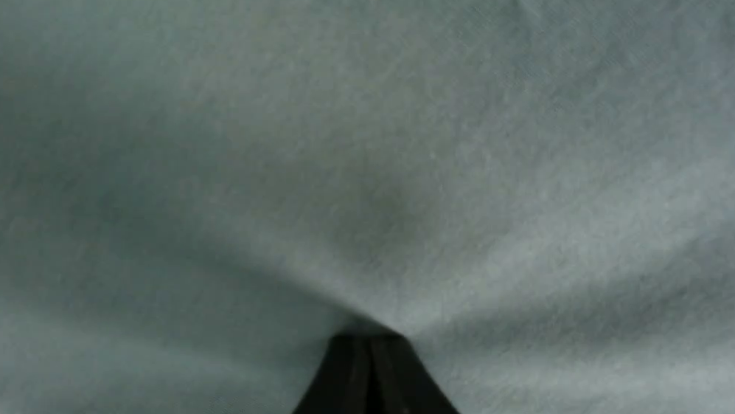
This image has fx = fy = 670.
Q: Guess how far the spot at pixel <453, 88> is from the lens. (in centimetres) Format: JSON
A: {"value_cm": 10.1}
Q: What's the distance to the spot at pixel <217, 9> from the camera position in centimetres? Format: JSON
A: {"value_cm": 9.4}
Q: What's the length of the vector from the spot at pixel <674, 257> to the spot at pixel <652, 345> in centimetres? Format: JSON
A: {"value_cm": 1.7}
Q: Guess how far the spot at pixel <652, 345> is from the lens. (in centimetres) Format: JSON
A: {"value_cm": 11.8}
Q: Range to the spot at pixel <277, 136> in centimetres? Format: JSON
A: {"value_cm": 10.2}
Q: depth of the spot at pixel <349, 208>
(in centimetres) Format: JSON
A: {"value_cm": 10.7}
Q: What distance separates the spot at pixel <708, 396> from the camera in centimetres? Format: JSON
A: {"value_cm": 12.2}
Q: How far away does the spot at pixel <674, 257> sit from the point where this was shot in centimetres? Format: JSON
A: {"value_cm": 11.2}
